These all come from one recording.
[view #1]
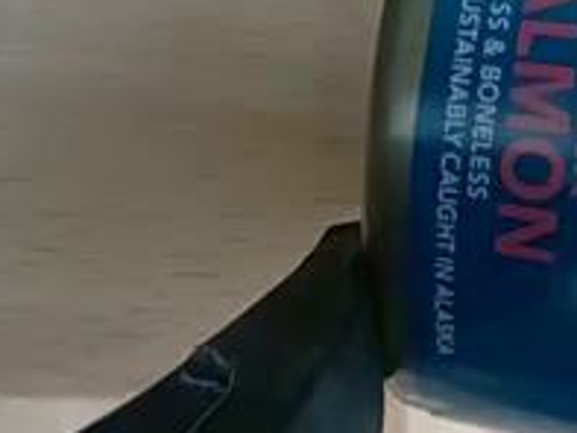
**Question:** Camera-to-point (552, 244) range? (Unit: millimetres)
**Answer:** Approx. 83 millimeters.

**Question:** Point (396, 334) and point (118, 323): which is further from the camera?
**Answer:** Point (118, 323).

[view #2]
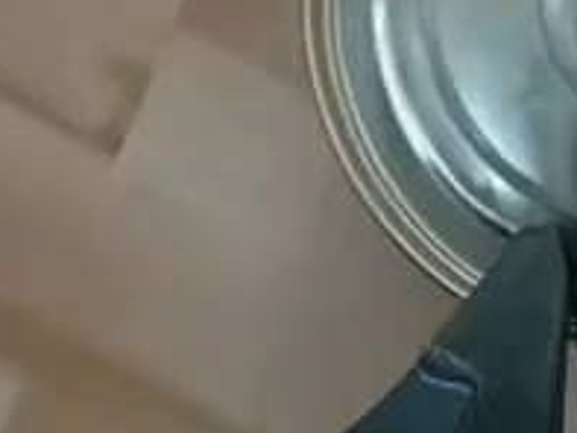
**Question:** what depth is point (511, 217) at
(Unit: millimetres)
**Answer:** Approx. 131 millimeters.

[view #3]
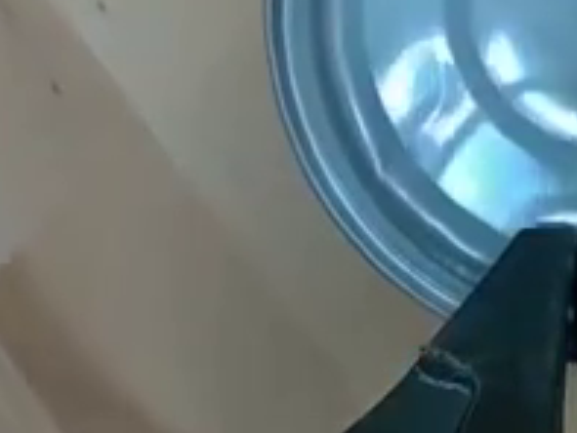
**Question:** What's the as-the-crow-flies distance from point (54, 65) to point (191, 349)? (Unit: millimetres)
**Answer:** Approx. 52 millimeters.

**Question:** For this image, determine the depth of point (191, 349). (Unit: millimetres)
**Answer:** Approx. 163 millimeters.

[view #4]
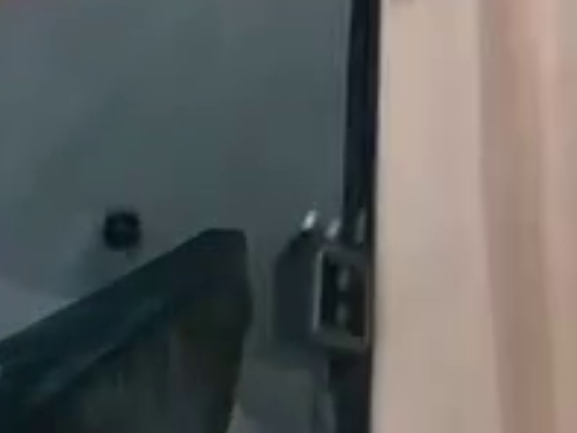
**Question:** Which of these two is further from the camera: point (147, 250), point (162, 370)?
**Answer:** Point (147, 250).

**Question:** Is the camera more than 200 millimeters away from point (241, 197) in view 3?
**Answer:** No.

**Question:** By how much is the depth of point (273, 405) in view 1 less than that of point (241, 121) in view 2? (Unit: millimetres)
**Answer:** 102 millimeters.

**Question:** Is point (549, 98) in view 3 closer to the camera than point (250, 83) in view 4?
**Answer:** Yes.

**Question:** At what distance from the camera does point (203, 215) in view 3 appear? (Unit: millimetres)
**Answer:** Approx. 161 millimeters.

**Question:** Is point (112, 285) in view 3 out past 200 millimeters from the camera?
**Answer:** No.

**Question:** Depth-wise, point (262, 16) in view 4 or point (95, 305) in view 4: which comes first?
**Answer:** Point (95, 305) in view 4.

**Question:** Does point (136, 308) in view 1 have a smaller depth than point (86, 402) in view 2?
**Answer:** Yes.

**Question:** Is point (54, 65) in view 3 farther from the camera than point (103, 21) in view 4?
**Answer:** No.

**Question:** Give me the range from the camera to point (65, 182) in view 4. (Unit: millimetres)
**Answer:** Approx. 1954 millimeters.

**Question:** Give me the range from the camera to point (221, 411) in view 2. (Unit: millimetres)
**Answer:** Approx. 177 millimeters.

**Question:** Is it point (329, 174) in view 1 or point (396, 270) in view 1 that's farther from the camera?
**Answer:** Point (329, 174) in view 1.

